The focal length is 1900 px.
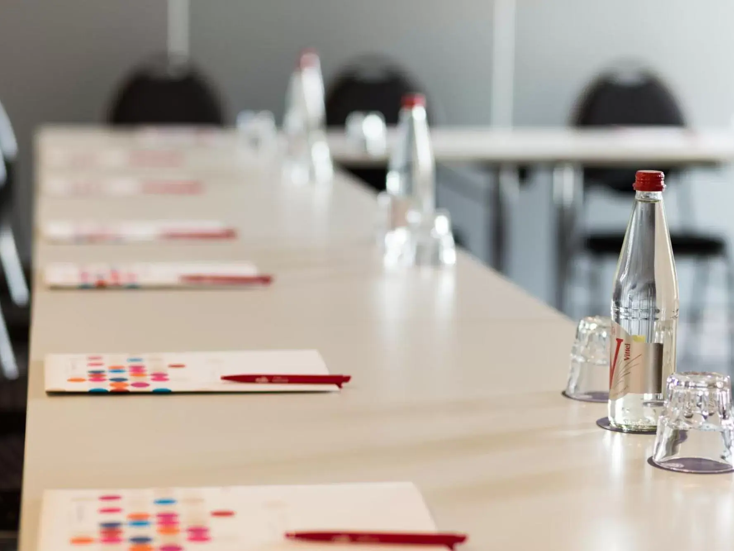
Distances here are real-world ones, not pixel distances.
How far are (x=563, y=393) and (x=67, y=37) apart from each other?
7070 millimetres

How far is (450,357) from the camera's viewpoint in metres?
2.26

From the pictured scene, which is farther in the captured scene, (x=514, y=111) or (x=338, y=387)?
(x=514, y=111)

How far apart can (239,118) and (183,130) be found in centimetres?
127

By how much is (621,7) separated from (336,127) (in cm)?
165

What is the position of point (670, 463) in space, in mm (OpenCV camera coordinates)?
(263, 163, 1649)

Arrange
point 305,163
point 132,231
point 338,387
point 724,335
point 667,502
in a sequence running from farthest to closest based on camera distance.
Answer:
point 724,335 > point 305,163 > point 132,231 > point 338,387 > point 667,502

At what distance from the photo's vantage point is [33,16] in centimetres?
874

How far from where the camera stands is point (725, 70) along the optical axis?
920cm

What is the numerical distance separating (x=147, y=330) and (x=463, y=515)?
1.04 metres

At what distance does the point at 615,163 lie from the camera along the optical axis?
669 centimetres

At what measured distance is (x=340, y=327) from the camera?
2.50 m

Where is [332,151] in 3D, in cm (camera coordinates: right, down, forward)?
(-12, -45, 686)

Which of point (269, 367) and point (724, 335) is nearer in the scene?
point (269, 367)

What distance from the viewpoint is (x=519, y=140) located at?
7.47m

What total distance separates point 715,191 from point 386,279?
6.43 metres

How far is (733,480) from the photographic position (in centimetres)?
160

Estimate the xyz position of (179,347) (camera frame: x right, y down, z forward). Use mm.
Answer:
(-225, 87, 2286)

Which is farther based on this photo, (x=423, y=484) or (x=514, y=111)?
(x=514, y=111)

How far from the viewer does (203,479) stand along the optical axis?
157cm

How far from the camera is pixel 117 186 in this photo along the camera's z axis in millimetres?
4875

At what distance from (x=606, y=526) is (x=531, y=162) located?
5.30m

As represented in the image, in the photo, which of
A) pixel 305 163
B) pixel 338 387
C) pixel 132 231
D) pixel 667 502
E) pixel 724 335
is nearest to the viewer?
pixel 667 502
